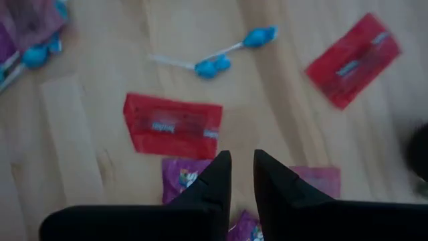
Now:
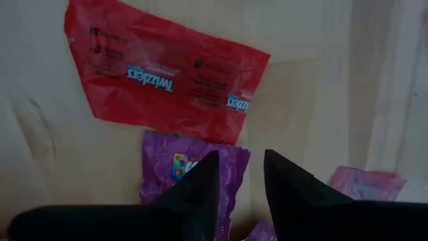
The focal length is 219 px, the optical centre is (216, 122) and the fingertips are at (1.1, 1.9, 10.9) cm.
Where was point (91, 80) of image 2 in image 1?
[135, 132]
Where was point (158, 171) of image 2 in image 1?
[172, 181]
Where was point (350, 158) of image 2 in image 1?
[294, 159]
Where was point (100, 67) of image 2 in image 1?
[139, 126]
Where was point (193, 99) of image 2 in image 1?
[185, 135]
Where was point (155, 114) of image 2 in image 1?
[167, 146]
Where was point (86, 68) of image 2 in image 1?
[132, 127]
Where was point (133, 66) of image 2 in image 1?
[154, 123]
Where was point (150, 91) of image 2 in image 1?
[163, 134]
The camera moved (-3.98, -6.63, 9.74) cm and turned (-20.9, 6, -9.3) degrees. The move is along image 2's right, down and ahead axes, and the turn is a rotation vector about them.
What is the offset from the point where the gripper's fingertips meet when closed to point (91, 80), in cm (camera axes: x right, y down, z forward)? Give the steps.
In image 1: (135, 132)
Lens distortion: small
Without the rotation = (135, 132) rotated by (20.9, -6, 9.3) degrees = (108, 31)
Shift in y = 31 - 80 = -49 px
Pixels from centre = 31 - 122 = -91 px
Depth = (focal length × move down - pixels from centre × move ahead) / shift = (219 × (-6.63) - (-91) × 9.74) / (-49) = (-1451.97 - (-886.34)) / (-49) = -565.63 / (-49) = 11.5 cm
Right of the camera = (x - centre x) × depth / focal length = (91 - 216) × 11.5 / 219 = -6.6 cm
Down from the camera = (y - centre y) × depth / focal length = (80 - 122) × 11.5 / 219 = -2.2 cm
Offset = (right, down, depth) - fingertips = (-6.6, -2.2, 11.5) - (1.1, 1.9, 10.9) = (-7.7, -4.1, 0.6) cm
Would closing now pinch that exact spot? no
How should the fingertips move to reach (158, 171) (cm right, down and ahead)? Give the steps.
In image 1: (172, 181)
Lens distortion: small
Without the rotation = (172, 181) rotated by (20.9, -6, 9.3) degrees = (146, 91)
Shift in y = 91 - 171 = -80 px
Pixels from centre = 91 - 122 = -31 px
Depth = (focal length × move down - pixels from centre × move ahead) / shift = (219 × (-6.63) - (-31) × 9.74) / (-80) = (-1451.97 - (-301.94)) / (-80) = -1150.03 / (-80) = 14.4 cm
Right of the camera = (x - centre x) × depth / focal length = (158 - 216) × 14.4 / 219 = -3.8 cm
Down from the camera = (y - centre y) × depth / focal length = (171 - 122) × 14.4 / 219 = 3.2 cm
Offset = (right, down, depth) - fingertips = (-3.8, 3.2, 14.4) - (1.1, 1.9, 10.9) = (-4.9, 1.3, 3.5) cm
Would closing now pinch that exact spot? no
